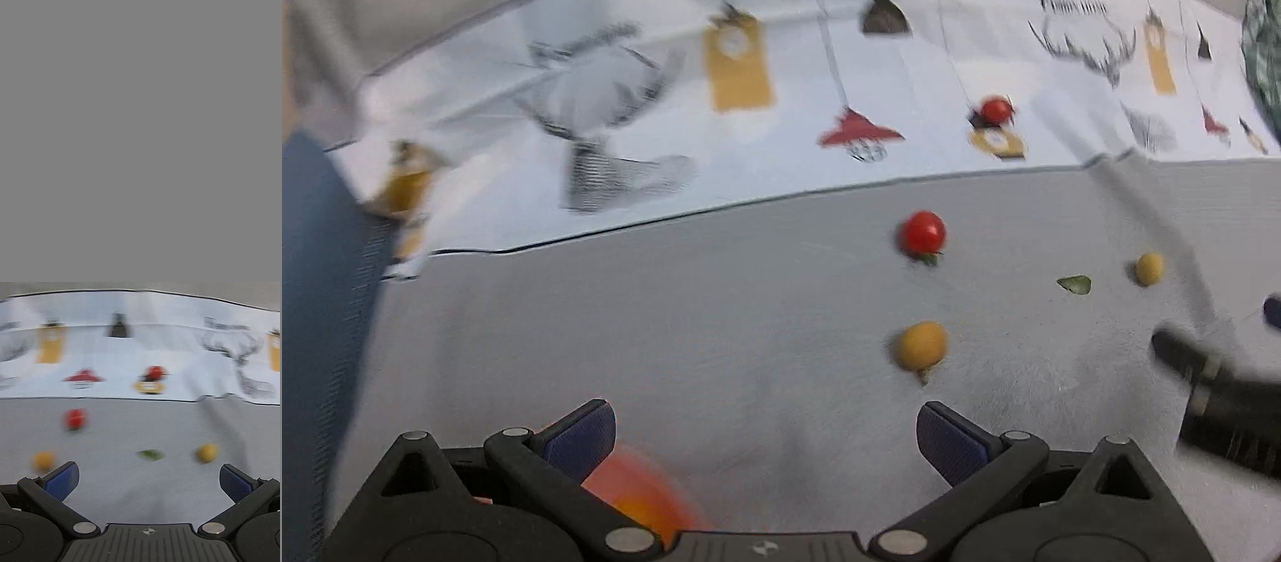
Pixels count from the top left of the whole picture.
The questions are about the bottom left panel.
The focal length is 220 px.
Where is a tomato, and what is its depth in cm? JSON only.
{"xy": [76, 419], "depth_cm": 32.6}
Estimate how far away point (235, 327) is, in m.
0.541
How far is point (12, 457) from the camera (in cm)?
27.4
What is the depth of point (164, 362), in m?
0.501
